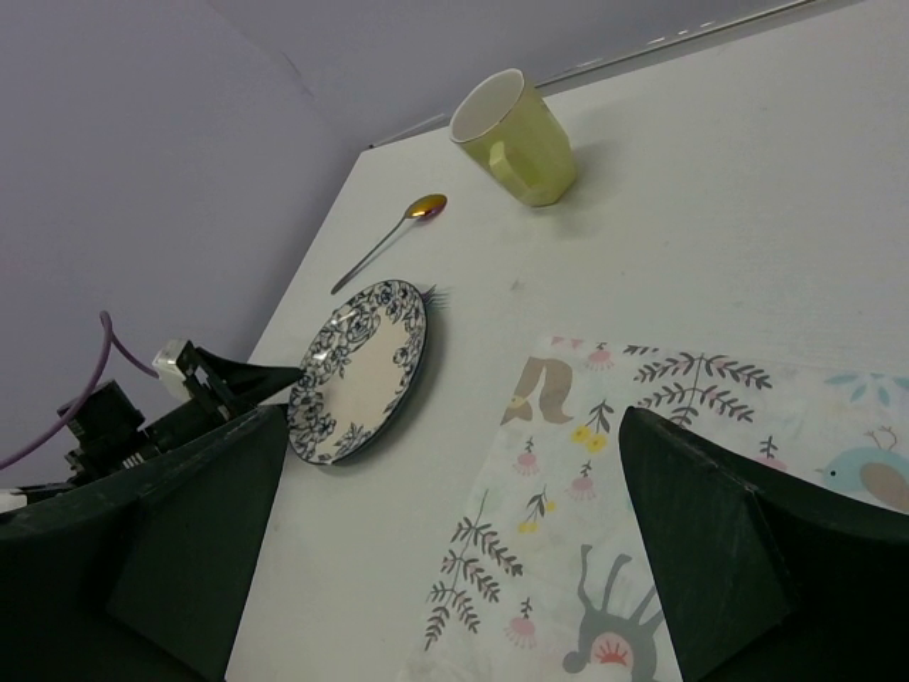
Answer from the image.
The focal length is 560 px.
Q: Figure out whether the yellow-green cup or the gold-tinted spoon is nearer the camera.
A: the yellow-green cup
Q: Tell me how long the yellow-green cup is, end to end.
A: approximately 12.5 centimeters
